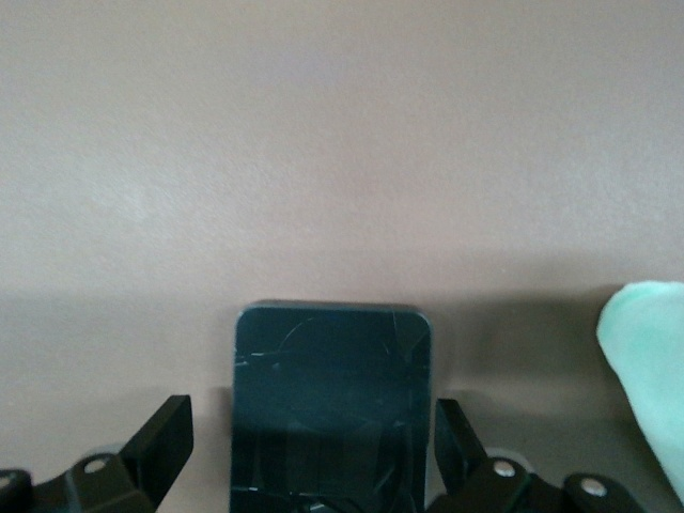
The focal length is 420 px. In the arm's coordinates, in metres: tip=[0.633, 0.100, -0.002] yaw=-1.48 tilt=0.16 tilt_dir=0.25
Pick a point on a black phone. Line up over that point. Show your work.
Black phone: at (333, 363)
Where the gripper would land: (317, 408)
Error right in the image ≈ 0.008 m
Error up in the image ≈ 0.020 m
Image right, in the arm's axes = (cos(yaw), sin(yaw)) = (cos(-1.48), sin(-1.48)) = (0.091, -0.996)
Image up, in the arm's axes = (-sin(yaw), cos(yaw)) = (0.996, 0.091)
Move = error right × image right + error up × image up = 0.008 × (0.091, -0.996) + 0.020 × (0.996, 0.091) = (0.021, -0.006) m
Target = tip + move = (0.633, 0.100) + (0.021, -0.006) = (0.654, 0.094) m
Length of the move = √(0.021² + (-0.006)²) = 0.022 m
Lined up to begin with (within 0.02 m)? 0.022 ≥ 0.02, so no
